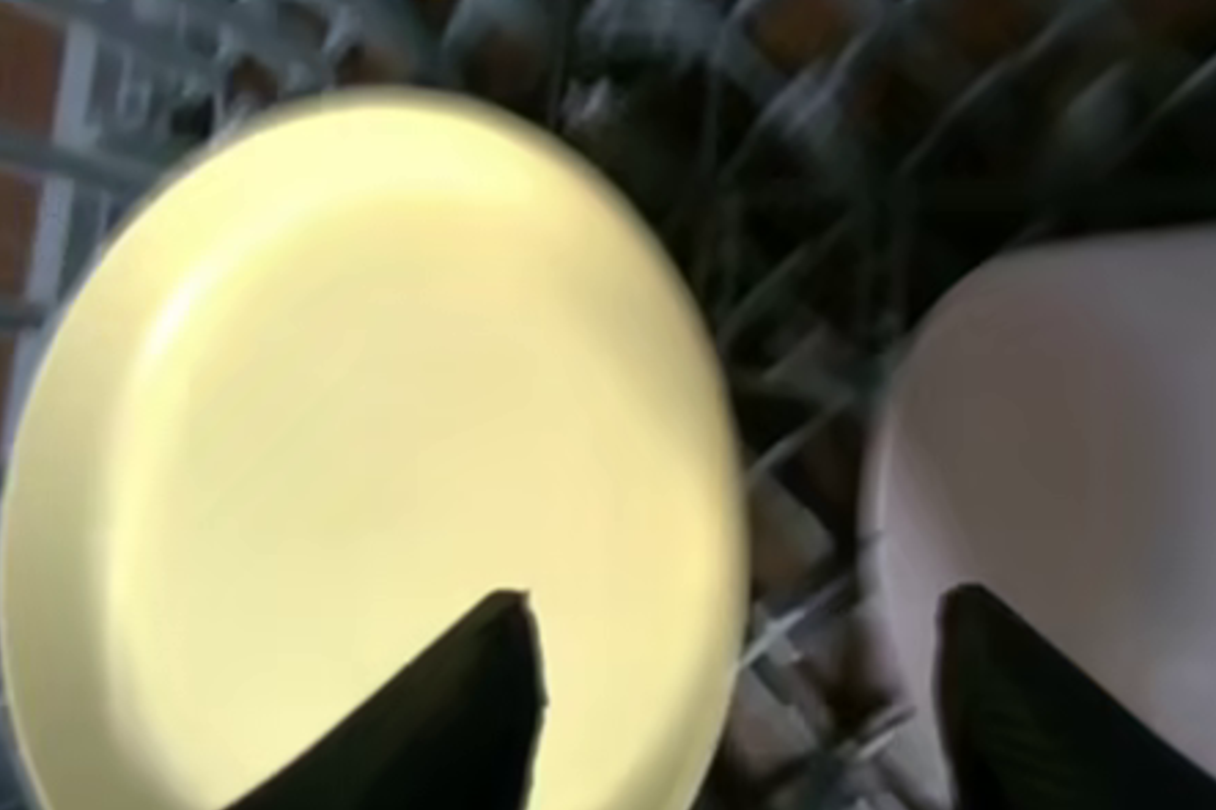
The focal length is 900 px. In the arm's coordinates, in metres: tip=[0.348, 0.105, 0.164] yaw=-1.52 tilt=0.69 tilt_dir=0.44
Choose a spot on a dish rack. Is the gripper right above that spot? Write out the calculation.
Dish rack: pixel (931, 45)
Going straight down, the gripper lands at: (892, 543)
Offset right in the image ~ 0.015 m
Offset up in the image ~ 0.143 m
Image right, in the arm's axes = (cos(yaw), sin(yaw)) = (cos(-1.52), sin(-1.52)) = (0.051, -0.999)
Image up, in the arm's axes = (-sin(yaw), cos(yaw)) = (0.999, 0.051)
Move = offset right * image right + offset up * image up = 0.015 * (0.051, -0.999) + 0.143 * (0.999, 0.051) = (0.144, -0.008) m
Goal = tip + move = (0.348, 0.105) + (0.144, -0.008) = (0.492, 0.097) m
Length of the move = sqrt(0.144**2 + (-0.008)**2) = 0.144 m
Lined up (within 0.02 m)? 0.144 >= 0.02, so no
